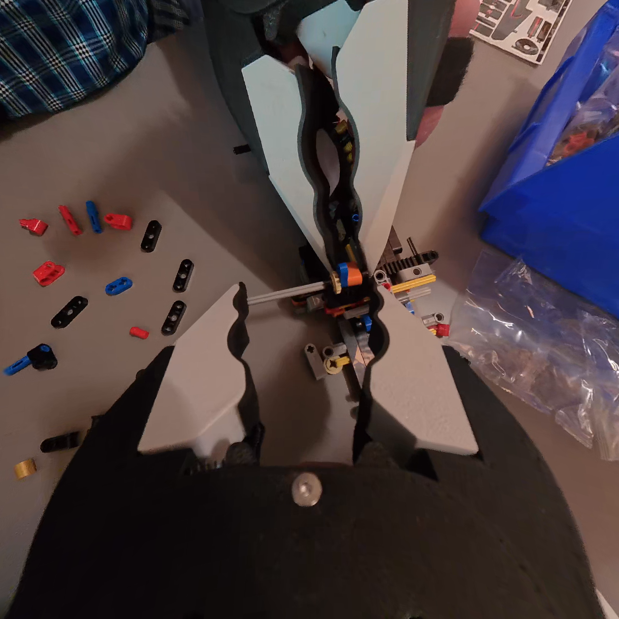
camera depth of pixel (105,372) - 6.4 in
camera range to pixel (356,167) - 4.3 in
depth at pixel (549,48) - 10.3 in
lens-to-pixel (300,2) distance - 3.7 in
